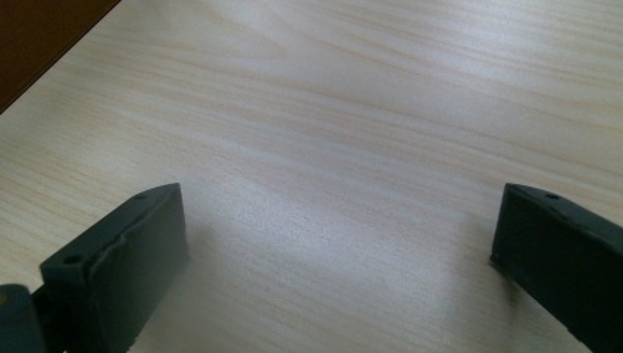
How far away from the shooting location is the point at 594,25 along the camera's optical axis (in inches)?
5.58

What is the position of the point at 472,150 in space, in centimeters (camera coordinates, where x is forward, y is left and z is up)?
(11.5, -5.8, 0.9)

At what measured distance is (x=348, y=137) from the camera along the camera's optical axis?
11.8cm

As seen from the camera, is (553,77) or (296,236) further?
(553,77)

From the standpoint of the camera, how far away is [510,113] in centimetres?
12.2

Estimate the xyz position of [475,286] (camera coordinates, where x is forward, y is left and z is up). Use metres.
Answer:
(0.095, -0.049, -0.033)

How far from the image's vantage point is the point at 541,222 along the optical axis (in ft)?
0.231

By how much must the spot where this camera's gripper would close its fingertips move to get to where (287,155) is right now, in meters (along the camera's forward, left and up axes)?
(0.003, 0.017, 0.014)

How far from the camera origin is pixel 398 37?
0.140 meters

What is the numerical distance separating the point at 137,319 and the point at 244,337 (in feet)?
0.112

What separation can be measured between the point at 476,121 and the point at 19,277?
16.2 centimetres

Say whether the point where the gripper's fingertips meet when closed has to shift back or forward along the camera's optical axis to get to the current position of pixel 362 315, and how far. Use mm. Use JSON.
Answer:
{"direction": "back", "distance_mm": 20}

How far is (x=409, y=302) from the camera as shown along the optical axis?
93mm

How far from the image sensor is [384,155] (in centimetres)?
11.5

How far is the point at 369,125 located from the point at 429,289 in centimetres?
6.0

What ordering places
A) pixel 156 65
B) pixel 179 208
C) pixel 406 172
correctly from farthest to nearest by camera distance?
pixel 156 65 → pixel 406 172 → pixel 179 208

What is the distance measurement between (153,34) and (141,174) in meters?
0.070

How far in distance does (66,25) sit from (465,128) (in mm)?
169

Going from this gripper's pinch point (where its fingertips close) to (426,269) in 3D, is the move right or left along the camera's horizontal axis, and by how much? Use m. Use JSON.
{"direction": "right", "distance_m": 0.027}

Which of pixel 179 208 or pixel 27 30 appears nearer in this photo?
pixel 179 208

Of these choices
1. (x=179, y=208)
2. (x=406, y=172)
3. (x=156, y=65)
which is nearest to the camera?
(x=179, y=208)

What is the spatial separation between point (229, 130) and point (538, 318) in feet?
0.379

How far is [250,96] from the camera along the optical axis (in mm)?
126

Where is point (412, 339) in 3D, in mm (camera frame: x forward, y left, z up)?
(89, -28, -46)

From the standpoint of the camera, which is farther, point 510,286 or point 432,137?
point 432,137

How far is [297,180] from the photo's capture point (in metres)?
0.111

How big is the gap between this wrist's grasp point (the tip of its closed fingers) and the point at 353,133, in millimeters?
24
